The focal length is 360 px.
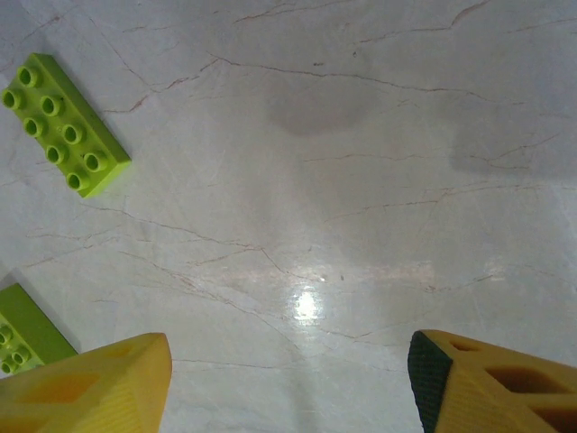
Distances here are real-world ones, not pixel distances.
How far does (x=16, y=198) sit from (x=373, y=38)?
209 millimetres

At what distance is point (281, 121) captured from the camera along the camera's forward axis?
0.490 feet

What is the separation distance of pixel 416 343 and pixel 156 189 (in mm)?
138

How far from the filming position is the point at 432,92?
131 mm

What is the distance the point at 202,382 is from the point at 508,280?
0.559ft

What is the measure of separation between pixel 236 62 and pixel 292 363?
149 mm

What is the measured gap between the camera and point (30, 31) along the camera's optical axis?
168mm

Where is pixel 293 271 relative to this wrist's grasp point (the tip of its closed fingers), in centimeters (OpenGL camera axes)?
(0.3, 0.9, -7.7)

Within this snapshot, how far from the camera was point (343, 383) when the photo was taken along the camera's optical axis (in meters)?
0.182

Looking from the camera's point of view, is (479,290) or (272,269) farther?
(272,269)

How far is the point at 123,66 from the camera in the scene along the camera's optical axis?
161mm

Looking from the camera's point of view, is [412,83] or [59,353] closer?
[412,83]

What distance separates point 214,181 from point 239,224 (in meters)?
0.023

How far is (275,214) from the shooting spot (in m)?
0.163

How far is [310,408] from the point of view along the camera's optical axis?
192 millimetres

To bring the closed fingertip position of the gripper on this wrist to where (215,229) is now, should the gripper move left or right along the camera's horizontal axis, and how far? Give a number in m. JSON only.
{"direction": "left", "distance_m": 0.035}

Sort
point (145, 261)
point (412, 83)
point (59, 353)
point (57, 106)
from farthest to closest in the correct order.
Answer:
point (59, 353) → point (145, 261) → point (57, 106) → point (412, 83)

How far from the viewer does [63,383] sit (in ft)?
0.229

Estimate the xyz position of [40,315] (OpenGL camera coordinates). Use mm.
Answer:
(-156, -62, -224)

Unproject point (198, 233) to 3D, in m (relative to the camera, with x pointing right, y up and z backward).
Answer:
(-0.043, -0.008, -0.177)

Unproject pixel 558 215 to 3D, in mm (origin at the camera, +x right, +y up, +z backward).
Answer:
(104, 1, -133)

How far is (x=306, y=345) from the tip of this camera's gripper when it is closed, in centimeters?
9.3

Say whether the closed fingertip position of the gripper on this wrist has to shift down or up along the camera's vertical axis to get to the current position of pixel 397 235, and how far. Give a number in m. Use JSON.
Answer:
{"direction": "up", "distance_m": 0.027}

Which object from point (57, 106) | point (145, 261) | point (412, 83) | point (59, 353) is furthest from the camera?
point (59, 353)

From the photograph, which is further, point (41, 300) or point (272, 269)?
point (41, 300)

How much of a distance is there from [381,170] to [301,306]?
0.250 ft

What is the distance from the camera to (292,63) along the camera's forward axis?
0.141m
